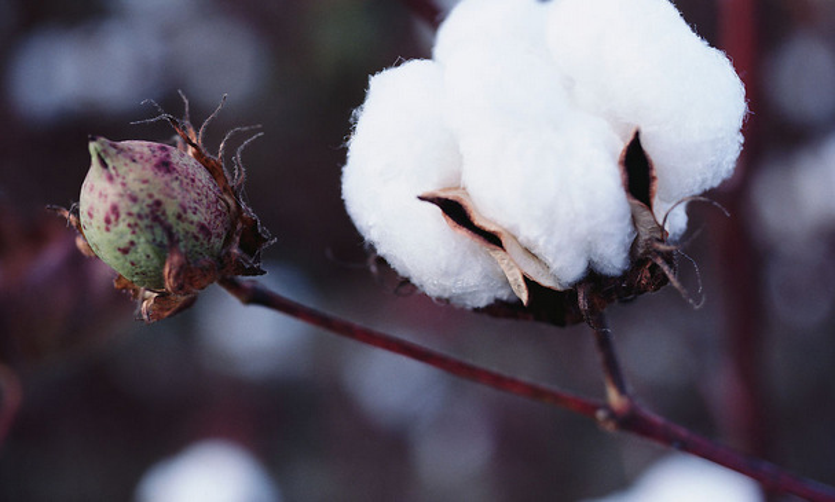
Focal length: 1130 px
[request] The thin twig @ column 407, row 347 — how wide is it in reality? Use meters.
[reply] 0.003 m
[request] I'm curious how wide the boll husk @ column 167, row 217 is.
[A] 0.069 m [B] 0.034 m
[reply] B
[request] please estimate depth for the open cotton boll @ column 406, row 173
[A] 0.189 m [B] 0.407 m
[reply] A
